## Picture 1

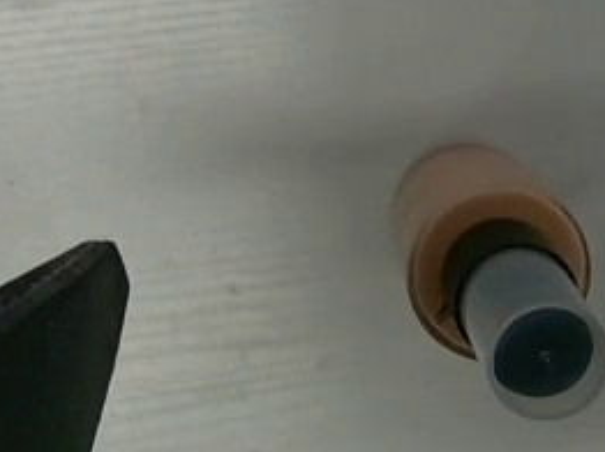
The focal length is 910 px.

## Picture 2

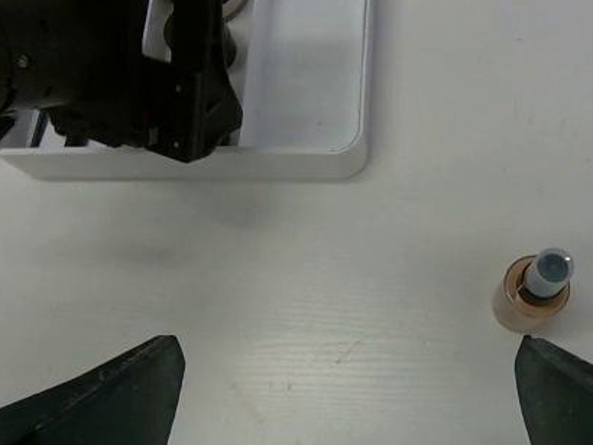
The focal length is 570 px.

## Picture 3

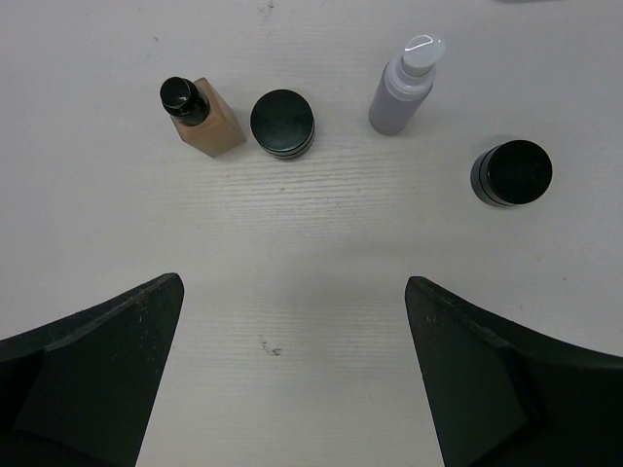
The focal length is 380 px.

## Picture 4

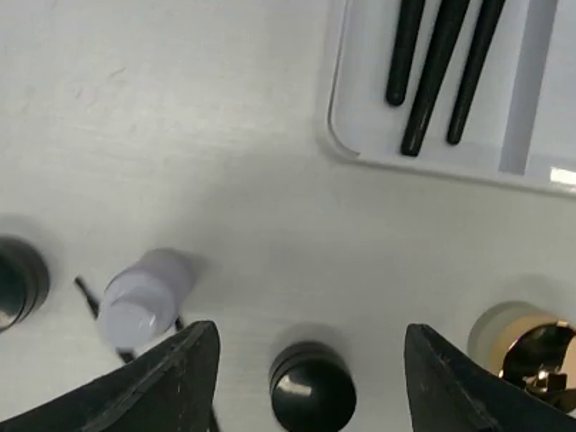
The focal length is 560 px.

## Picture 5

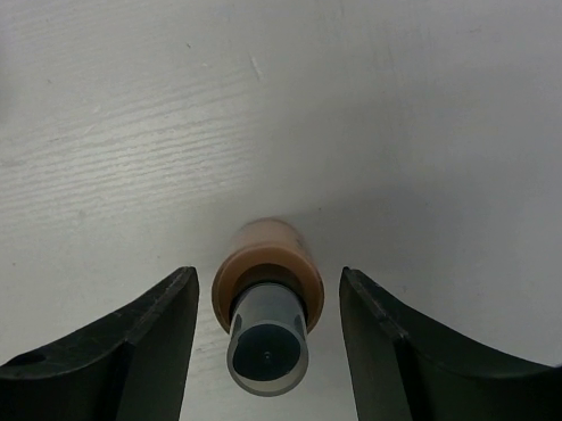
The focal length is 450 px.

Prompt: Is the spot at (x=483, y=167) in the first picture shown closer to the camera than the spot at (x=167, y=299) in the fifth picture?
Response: no

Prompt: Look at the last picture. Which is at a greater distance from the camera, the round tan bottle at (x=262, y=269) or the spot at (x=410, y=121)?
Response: the spot at (x=410, y=121)

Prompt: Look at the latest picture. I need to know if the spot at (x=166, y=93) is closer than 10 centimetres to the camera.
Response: no

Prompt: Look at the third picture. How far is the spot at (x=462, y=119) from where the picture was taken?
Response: about 29.0 centimetres

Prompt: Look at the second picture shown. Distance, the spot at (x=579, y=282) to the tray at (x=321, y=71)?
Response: about 23.5 centimetres

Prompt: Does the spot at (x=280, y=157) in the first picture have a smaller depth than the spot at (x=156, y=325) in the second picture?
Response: yes

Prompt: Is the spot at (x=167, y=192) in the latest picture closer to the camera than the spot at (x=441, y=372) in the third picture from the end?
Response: no

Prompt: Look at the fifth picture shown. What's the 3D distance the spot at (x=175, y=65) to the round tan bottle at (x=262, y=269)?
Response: about 9.7 centimetres

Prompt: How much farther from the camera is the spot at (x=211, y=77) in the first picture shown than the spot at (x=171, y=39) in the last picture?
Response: 3.8 centimetres

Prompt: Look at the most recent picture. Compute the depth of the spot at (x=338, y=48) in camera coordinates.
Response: about 18.3 centimetres

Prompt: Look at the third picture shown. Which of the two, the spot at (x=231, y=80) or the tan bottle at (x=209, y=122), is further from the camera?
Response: the spot at (x=231, y=80)

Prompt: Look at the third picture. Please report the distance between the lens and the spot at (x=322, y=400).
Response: about 30.3 centimetres

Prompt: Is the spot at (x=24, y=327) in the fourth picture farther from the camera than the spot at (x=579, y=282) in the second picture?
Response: no

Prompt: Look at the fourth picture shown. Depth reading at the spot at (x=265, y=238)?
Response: about 30.1 centimetres

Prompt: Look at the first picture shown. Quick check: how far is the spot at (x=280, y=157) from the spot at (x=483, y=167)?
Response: about 5.2 centimetres

